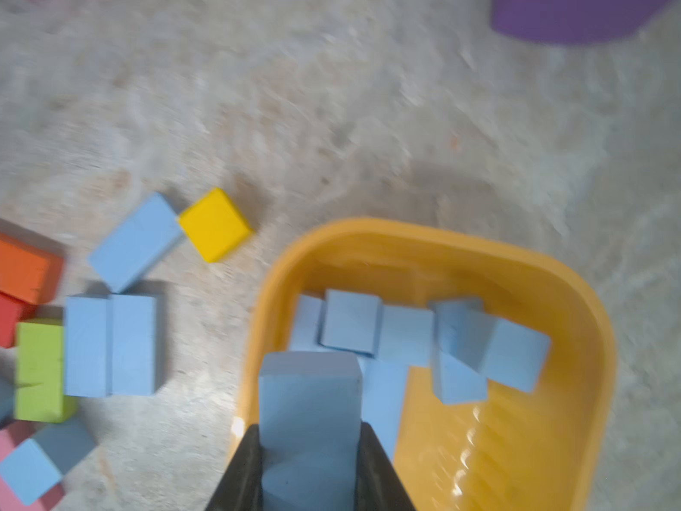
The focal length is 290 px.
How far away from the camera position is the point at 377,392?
0.176m

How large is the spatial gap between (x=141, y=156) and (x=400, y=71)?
180 mm

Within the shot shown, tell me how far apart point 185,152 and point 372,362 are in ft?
0.576

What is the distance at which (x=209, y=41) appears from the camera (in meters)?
0.188

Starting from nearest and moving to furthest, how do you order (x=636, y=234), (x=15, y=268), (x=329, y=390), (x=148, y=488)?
(x=329, y=390)
(x=15, y=268)
(x=148, y=488)
(x=636, y=234)

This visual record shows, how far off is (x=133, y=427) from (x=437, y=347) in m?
0.212

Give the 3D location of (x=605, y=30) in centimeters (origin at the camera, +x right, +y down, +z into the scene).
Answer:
(16.1, -12.8, 20.4)

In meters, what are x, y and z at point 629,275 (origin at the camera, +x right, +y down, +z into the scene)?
(0.190, 0.013, 0.216)

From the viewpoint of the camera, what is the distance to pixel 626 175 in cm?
21.5

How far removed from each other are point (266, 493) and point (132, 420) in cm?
16.9

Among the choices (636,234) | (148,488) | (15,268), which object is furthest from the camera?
(636,234)

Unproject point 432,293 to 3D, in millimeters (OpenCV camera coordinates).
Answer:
(59, 24, 199)

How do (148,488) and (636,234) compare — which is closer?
(148,488)

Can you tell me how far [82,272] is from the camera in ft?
0.587

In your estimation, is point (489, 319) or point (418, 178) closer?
point (489, 319)

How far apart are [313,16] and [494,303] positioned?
21.0cm

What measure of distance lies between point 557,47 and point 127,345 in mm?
330

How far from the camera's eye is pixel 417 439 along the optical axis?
197 millimetres

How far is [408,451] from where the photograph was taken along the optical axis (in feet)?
0.642

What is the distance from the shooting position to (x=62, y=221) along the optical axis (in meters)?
0.177

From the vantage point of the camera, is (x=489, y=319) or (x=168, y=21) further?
(x=168, y=21)

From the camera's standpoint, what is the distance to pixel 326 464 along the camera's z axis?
0.080 meters

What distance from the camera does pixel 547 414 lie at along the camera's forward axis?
162 millimetres
